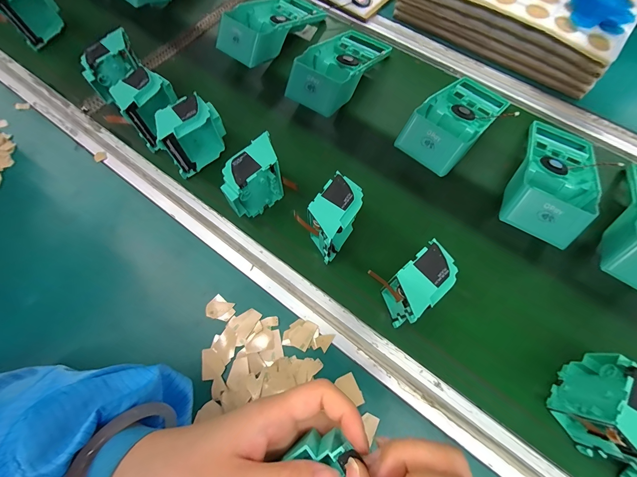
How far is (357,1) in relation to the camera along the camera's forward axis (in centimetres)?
49.8

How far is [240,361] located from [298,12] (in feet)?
1.79

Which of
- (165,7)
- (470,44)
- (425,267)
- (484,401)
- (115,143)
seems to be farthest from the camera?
(165,7)

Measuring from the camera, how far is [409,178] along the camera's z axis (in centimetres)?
38.9

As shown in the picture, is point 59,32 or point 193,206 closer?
point 193,206

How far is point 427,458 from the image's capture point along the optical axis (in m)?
0.14

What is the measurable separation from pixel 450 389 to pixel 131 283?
38.3 centimetres

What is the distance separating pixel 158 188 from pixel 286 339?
25.3cm

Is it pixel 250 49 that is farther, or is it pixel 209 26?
pixel 209 26

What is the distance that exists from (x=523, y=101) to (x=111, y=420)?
59.7 centimetres

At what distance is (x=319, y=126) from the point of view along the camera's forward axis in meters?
0.42

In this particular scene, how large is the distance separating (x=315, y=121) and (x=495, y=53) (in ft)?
0.99

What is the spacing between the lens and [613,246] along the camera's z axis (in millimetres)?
316

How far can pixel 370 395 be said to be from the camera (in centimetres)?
28.7

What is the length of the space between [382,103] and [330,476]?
0.44m

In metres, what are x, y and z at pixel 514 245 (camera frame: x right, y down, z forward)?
(0.239, 0.008, 0.353)

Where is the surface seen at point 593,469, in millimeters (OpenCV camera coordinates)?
(255, 214, 269)

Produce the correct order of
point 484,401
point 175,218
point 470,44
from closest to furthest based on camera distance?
point 484,401 → point 175,218 → point 470,44

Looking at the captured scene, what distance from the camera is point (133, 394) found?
7.83 inches

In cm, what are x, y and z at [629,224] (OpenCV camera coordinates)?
(33.6, -1.5, 31.3)

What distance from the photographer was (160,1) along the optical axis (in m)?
0.50

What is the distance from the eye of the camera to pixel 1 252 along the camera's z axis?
354 millimetres

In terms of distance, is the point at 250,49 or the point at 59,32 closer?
the point at 250,49
